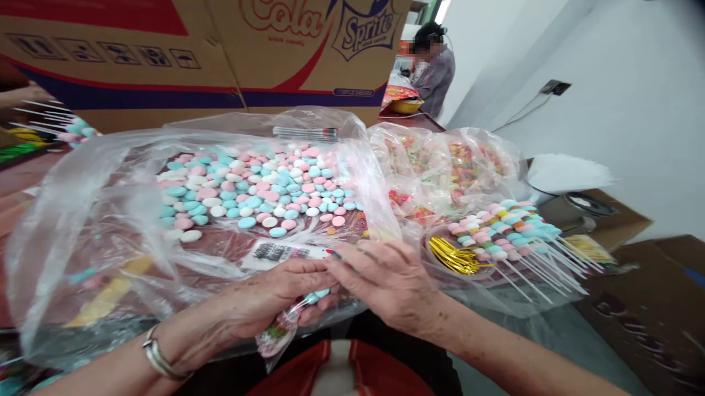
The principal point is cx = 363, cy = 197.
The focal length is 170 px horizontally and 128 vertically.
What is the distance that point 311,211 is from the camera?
35.4 cm

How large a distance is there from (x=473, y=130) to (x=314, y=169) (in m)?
0.54

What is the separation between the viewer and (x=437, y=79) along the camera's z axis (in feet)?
4.38

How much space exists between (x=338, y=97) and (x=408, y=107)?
1.928 ft

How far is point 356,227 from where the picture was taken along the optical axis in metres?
0.35

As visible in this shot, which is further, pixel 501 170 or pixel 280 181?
pixel 501 170

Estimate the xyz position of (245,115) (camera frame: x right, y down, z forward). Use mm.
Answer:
(-267, -248, 393)

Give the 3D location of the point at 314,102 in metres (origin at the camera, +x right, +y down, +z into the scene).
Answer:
(-0.142, -0.364, 0.498)

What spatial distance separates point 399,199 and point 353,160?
5.65 inches

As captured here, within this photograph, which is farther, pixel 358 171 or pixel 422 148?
pixel 422 148

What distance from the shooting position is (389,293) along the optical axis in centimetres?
16.0

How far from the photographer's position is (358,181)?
333mm

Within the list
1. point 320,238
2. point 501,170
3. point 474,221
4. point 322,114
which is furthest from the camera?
point 501,170

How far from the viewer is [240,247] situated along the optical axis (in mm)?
274

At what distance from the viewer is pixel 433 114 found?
1727 mm

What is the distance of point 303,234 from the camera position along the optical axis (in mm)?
311

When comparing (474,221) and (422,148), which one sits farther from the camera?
(422,148)

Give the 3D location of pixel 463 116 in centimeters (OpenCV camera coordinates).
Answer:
(98.8, -106.0, 170.5)

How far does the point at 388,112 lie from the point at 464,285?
1.04m

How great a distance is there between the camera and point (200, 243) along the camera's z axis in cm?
28.0

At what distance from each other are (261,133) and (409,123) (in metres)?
0.75

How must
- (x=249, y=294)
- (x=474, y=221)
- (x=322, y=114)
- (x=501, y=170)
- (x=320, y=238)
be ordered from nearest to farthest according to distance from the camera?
(x=249, y=294), (x=320, y=238), (x=474, y=221), (x=322, y=114), (x=501, y=170)

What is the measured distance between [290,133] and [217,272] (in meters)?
0.38
